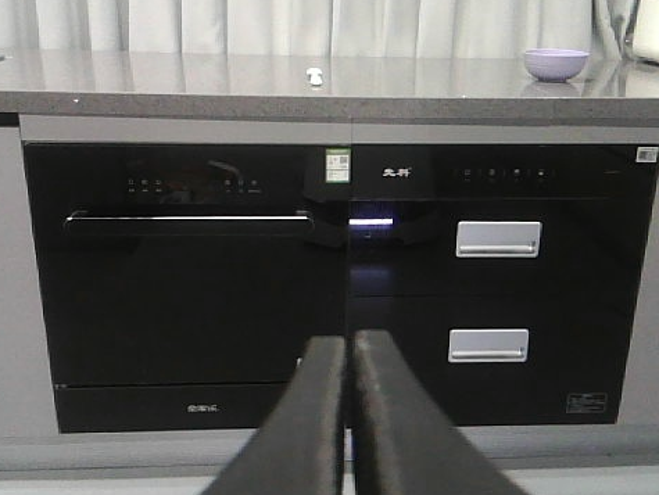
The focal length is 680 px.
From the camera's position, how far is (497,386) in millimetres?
1464

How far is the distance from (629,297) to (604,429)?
0.318 metres

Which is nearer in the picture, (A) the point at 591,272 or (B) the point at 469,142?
(B) the point at 469,142

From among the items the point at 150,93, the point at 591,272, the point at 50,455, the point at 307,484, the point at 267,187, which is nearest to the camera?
the point at 307,484

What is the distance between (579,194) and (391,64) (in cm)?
56.4

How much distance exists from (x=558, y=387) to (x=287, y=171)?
737 mm

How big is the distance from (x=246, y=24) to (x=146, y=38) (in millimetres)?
260

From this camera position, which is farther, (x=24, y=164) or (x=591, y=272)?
(x=591, y=272)

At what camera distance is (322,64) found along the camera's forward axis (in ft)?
5.240

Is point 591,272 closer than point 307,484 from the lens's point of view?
No

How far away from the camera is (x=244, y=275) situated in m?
1.332

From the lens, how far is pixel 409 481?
0.075 m

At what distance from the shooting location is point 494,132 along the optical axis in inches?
49.09

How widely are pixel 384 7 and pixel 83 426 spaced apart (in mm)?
1209

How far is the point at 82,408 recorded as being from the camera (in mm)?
1426

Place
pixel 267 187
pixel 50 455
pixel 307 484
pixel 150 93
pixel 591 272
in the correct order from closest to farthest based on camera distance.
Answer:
pixel 307 484 → pixel 150 93 → pixel 267 187 → pixel 591 272 → pixel 50 455

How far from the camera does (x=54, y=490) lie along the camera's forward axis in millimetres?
1459

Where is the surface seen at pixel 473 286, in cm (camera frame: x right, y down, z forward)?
(28.6, 7.7, 136.9)

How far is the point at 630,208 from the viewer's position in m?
1.317

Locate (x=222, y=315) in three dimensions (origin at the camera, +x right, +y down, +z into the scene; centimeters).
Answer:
(-20.8, 13.3, 136.3)

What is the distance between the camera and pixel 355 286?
1357 mm

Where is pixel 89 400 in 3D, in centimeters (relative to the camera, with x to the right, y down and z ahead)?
(-47.9, 30.4, 141.9)

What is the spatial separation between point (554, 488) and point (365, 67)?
1008mm
